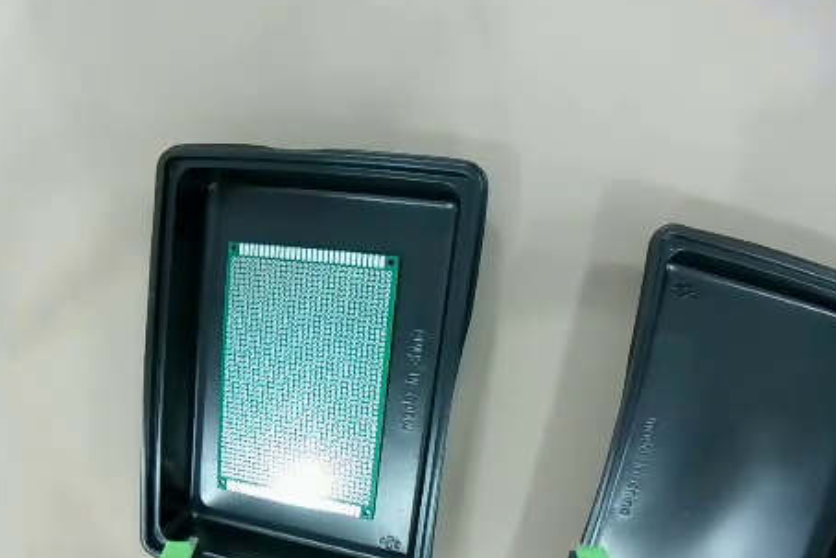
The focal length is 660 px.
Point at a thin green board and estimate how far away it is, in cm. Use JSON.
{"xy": [308, 312], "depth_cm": 28.9}
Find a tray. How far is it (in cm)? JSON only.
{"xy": [783, 372], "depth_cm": 24.2}
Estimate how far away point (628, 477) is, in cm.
26.6
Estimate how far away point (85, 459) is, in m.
0.34
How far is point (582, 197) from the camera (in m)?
0.25
